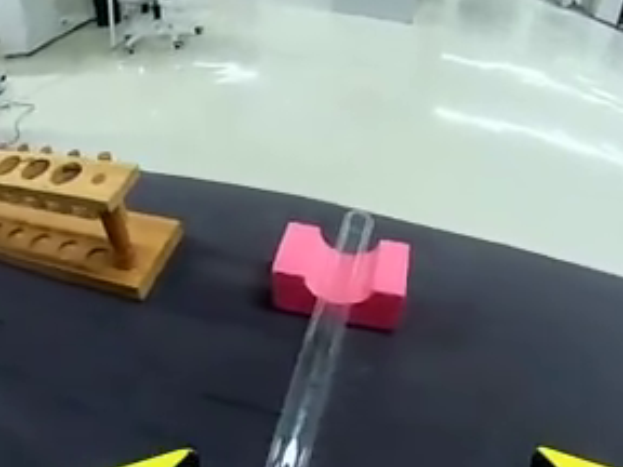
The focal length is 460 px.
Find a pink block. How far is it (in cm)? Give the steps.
Position in the image: (308, 267)
Opposite edges: (273, 263), (405, 289)
Apparent size = √((405 - 273)² + (289 - 263)²) = 135 px
Real size ≈ 7.8 cm
Distance = focal length · real size / apparent size = 460 · 7.8 / 135 = 26.6 cm
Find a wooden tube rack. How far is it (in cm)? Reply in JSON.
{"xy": [68, 223], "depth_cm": 28.7}
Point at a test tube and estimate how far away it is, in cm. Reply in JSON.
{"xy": [312, 377], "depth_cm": 25.4}
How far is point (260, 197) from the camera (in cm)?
35.6
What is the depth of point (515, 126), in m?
2.27
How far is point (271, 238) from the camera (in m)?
0.33
